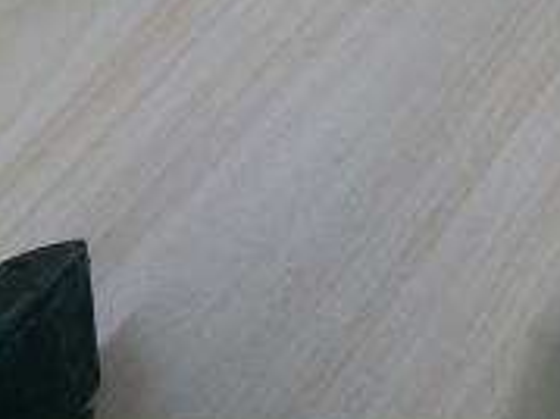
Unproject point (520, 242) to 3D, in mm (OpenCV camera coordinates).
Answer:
(42, 6, 117)

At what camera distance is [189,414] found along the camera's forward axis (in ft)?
0.34

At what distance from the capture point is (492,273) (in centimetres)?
11.4

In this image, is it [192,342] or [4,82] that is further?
[4,82]

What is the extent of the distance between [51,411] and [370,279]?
56mm

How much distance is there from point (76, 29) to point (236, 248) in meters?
0.06

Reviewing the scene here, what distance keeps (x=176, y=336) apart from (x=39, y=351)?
0.115 ft

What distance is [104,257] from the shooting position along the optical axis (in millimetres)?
117

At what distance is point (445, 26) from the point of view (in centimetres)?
14.1

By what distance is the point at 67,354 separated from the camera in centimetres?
8.3

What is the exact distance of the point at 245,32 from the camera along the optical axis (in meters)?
0.14

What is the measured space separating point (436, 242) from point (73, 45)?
0.271ft

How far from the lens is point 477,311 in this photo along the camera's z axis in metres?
0.11

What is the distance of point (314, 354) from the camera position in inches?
4.25

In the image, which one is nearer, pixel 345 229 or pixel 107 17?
pixel 345 229

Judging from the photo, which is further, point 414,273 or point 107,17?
point 107,17

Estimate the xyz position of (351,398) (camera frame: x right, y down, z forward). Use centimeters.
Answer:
(1.1, 3.0, 10.4)

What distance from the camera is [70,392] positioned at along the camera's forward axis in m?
0.08

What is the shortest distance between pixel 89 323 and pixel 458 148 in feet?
0.24

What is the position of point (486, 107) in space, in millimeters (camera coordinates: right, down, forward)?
(40, -20, 131)

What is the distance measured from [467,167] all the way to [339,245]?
2.9 cm
